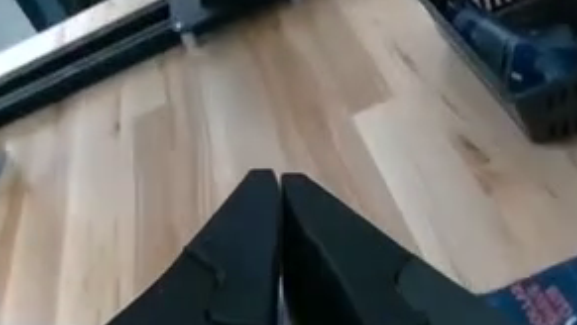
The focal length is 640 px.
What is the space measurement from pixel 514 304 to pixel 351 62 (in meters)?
0.236

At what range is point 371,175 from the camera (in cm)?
39.9

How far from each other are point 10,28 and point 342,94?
10.751 feet

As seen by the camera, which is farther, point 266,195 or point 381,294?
point 266,195

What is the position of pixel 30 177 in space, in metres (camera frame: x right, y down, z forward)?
(-0.224, 0.013, 0.539)

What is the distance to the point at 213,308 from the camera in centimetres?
6.3

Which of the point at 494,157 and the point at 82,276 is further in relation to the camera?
the point at 82,276

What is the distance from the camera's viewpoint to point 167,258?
1.346ft

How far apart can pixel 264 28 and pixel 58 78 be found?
21.5 cm

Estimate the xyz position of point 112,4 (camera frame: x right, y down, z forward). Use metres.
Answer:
(-0.209, -0.186, 0.728)

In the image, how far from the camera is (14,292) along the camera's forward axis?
44.0 centimetres

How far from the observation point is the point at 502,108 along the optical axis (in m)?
0.391

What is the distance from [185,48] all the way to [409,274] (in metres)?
0.551

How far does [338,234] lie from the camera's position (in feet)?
0.271

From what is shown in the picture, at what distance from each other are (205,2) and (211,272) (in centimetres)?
55.7

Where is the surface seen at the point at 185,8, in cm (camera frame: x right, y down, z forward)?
(-10.1, -14.9, 60.4)

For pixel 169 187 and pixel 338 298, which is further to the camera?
pixel 169 187

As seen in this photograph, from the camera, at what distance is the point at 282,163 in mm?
436

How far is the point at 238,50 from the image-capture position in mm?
562

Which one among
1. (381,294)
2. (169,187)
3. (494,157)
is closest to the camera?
(381,294)

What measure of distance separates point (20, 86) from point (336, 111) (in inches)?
14.71

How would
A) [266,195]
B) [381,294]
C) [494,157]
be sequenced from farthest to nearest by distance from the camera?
[494,157], [266,195], [381,294]

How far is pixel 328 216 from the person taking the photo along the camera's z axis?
88mm
